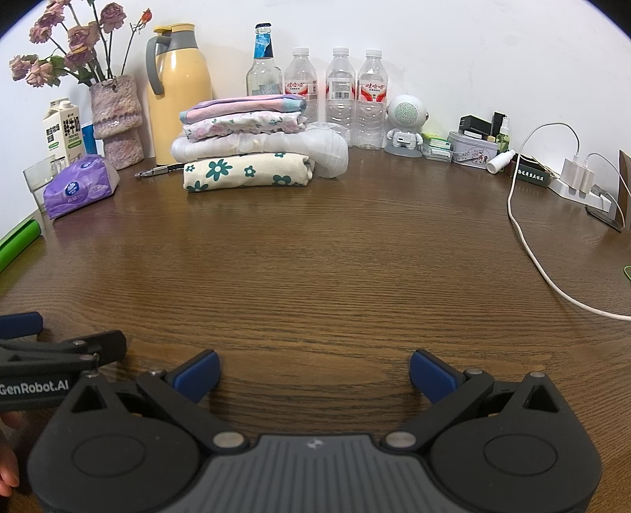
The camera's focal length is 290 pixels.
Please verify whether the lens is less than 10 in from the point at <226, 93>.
nope
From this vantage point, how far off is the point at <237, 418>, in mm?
Roughly 127 mm.
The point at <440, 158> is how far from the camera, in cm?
It's roughly 52.2 cm from the lens.
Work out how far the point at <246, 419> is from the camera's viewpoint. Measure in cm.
I'd say 12.6 cm.
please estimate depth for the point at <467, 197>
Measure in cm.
36.2 cm.
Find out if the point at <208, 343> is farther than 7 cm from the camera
yep
